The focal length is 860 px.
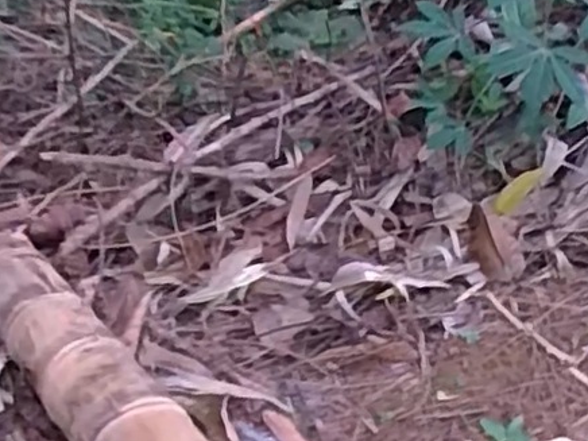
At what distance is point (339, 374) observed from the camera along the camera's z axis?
831 mm

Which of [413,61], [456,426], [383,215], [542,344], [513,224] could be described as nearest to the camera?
[456,426]

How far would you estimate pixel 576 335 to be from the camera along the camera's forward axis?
854 millimetres

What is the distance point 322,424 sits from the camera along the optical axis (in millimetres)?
779

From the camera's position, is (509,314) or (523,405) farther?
(509,314)

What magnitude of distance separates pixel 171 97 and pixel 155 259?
412 millimetres

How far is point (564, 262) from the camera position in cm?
98.4

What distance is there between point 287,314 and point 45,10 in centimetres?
130.8

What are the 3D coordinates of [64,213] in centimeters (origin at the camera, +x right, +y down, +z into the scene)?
(-27.6, -0.8, 107.9)

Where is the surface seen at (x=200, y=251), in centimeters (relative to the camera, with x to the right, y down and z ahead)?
(-11.7, 3.9, 111.1)

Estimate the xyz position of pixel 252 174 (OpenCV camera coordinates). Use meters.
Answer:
(-0.054, -0.061, 1.162)

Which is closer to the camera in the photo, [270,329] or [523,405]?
[523,405]

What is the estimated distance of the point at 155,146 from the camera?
1445 millimetres

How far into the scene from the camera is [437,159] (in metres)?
1.150

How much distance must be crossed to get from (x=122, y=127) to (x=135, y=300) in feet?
1.897

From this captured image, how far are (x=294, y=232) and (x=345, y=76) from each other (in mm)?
340

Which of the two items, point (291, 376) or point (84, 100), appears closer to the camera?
point (291, 376)

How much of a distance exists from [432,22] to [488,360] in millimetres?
567

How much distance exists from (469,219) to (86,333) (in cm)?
52.1

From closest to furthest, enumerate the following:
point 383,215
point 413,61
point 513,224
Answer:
1. point 513,224
2. point 383,215
3. point 413,61

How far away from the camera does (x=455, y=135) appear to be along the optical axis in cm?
114.1

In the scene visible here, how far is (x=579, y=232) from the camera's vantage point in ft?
3.440

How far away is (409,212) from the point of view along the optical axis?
3.699 feet
